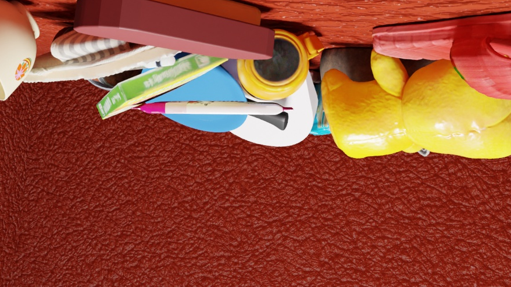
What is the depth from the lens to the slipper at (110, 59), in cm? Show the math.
Opposite edges: (35, 61), (178, 52)
Actual span across the view ~ 16.0 cm
Span in pixels = sqrt((178 - 35)**2 + (61 - 52)**2) = 143 px
Focal length ~ 530 px
Distance from the camera = focal length * actual span / span in pixels = 530 * 16.0 / 143 = 59.3 cm
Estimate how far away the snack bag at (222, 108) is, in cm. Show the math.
Opposite edges: (134, 107), (292, 107)
Actual span across the view ~ 19.8 cm
Span in pixels = 292 - 134 = 158 px
Distance from the camera = focal length * actual span / span in pixels = 530 * 19.8 / 158 = 66.4 cm
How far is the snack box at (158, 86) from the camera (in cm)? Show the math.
Opposite edges: (100, 115), (226, 58)
Actual span across the view ~ 17.1 cm
Span in pixels = sqrt((226 - 100)**2 + (115 - 58)**2) = 138 px
Distance from the camera = focal length * actual span / span in pixels = 530 * 17.1 / 138 = 65.7 cm
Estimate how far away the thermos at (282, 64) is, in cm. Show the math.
Opposite edges: (246, 92), (316, 35)
Actual span across the view ~ 10.4 cm
Span in pixels = sqrt((316 - 246)**2 + (92 - 35)**2) = 90 px
Distance from the camera = focal length * actual span / span in pixels = 530 * 10.4 / 90 = 61.2 cm
